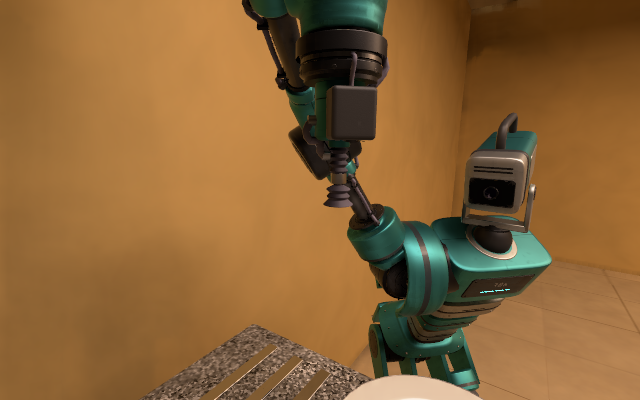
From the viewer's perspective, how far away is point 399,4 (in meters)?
1.754

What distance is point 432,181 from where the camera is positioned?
2885 millimetres

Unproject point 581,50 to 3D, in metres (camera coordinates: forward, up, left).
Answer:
(3.003, 1.452, -2.539)

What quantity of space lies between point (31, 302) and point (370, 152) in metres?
1.435

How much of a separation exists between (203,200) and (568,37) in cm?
387.8

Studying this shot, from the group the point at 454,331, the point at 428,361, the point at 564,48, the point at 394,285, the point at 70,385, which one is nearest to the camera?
the point at 394,285

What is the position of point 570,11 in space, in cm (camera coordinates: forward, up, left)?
(300.2, 183.0, -243.2)

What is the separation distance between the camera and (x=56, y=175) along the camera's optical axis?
1.838 ft

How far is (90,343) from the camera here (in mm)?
640

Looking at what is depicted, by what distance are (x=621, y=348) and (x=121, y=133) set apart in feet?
9.494

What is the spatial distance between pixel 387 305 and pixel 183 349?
0.591 meters

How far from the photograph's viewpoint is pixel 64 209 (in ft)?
1.890

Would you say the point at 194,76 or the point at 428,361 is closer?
the point at 194,76

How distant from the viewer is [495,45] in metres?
3.379

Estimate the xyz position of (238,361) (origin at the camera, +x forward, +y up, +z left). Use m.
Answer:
(0.528, -0.276, 0.139)

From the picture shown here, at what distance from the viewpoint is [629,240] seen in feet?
9.944

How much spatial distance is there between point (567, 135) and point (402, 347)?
343.2cm

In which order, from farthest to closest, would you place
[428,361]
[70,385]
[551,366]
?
[551,366] > [428,361] > [70,385]

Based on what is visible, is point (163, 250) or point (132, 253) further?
point (163, 250)

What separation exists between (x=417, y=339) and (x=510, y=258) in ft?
1.272

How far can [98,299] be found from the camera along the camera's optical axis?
0.642 m

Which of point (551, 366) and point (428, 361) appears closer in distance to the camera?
point (428, 361)

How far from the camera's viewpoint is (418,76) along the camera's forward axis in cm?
218.4
